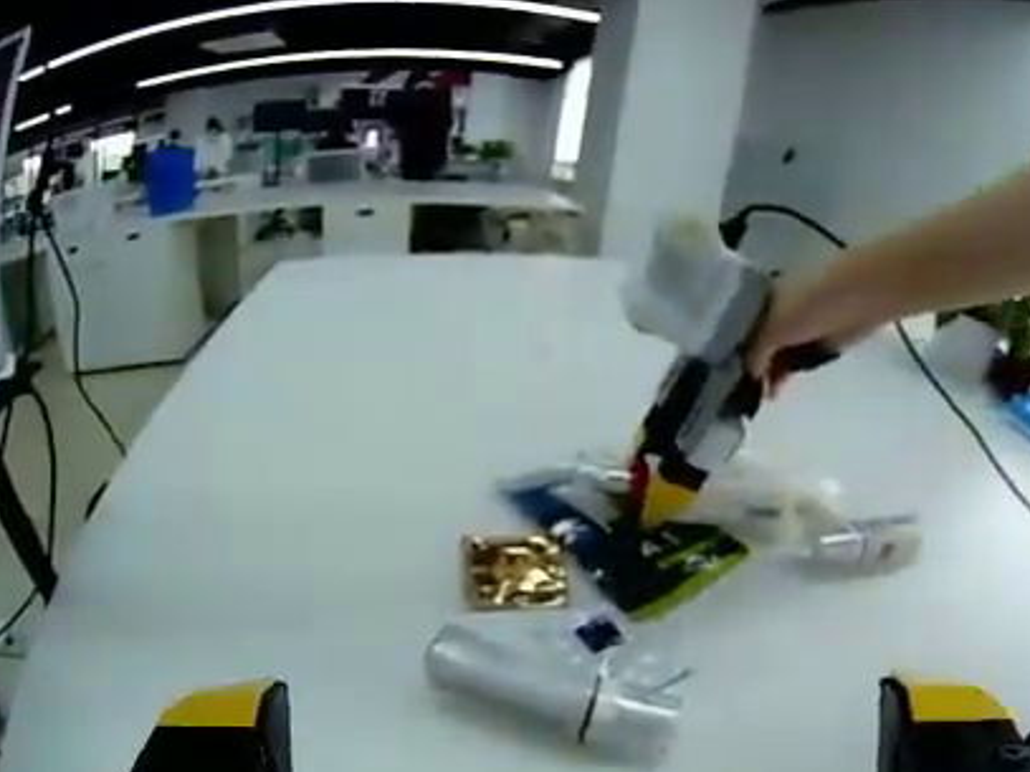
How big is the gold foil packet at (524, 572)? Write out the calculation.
Actual span: about 6.2 cm
Edge pixels: (464, 572), (565, 572)
Span in pixels = 565 - 464 = 101 px
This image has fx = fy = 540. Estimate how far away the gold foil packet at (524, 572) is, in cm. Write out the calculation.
Depth = focal length * actual span / span in pixels = 540 * 6.2 / 101 = 33.1 cm
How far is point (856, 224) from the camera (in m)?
2.45
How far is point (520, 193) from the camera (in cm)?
263.6
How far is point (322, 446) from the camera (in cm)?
41.2
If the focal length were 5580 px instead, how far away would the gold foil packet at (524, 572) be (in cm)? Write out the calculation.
Depth = focal length * actual span / span in pixels = 5580 * 6.2 / 101 = 342.5 cm
